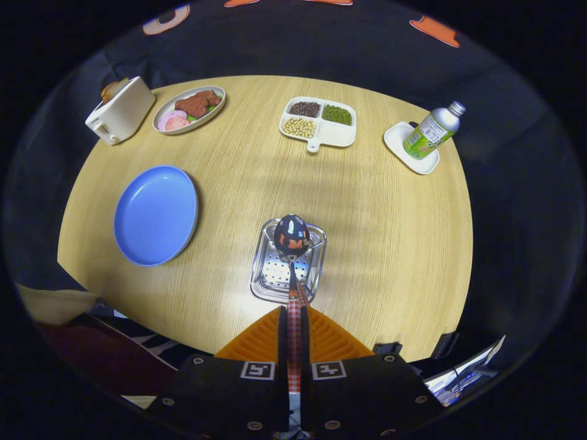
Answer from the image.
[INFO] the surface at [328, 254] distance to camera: 305 millimeters.
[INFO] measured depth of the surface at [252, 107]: 395 millimeters.
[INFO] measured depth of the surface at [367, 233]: 317 millimeters.
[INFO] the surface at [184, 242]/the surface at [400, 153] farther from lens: The surface at [400, 153].
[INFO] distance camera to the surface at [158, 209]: 312 millimeters.
